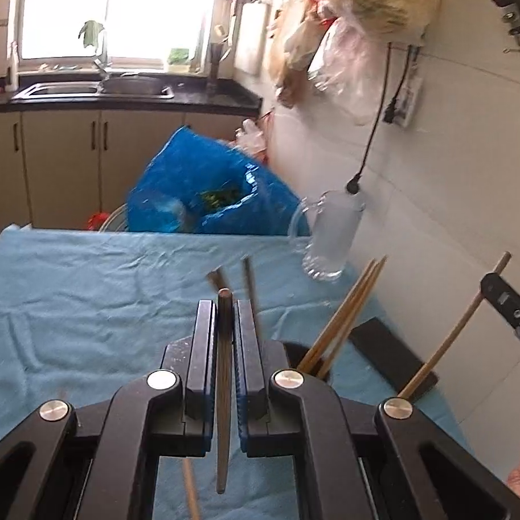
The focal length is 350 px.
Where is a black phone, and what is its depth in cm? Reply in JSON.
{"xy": [394, 352], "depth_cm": 47.5}
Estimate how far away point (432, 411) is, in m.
0.382
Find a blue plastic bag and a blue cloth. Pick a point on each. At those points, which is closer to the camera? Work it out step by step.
Blue plastic bag: pixel (206, 189), depth ≈ 96.7 cm
Blue cloth: pixel (92, 295), depth ≈ 51.1 cm
Comparison: 51.1 < 96.7
Closer: blue cloth
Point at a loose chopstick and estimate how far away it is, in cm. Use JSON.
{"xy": [196, 517], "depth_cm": 25.0}
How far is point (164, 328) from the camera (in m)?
0.481
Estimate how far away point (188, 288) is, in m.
0.564
